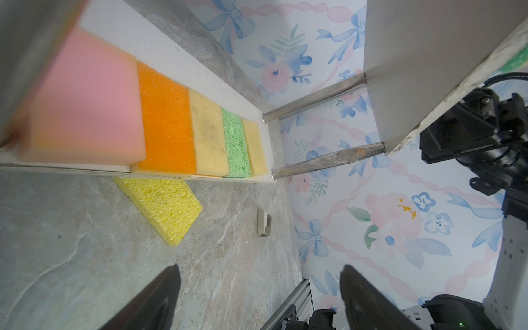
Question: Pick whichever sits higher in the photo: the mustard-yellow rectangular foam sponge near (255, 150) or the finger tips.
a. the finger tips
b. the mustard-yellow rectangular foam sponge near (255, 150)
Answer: b

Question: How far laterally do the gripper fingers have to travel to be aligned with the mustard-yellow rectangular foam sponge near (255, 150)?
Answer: Left: 0.009 m.

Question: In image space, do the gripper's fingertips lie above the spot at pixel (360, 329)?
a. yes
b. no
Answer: a

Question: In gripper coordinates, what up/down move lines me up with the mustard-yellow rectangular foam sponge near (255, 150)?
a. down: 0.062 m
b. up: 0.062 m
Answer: a

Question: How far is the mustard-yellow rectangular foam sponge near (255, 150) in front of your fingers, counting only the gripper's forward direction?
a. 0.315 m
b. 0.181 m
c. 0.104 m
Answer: a

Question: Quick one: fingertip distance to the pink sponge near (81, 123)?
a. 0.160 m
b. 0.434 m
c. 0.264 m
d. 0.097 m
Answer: a

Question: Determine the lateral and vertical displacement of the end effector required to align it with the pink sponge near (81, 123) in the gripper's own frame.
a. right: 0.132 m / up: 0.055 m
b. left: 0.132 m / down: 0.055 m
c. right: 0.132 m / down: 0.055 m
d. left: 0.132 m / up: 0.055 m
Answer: d

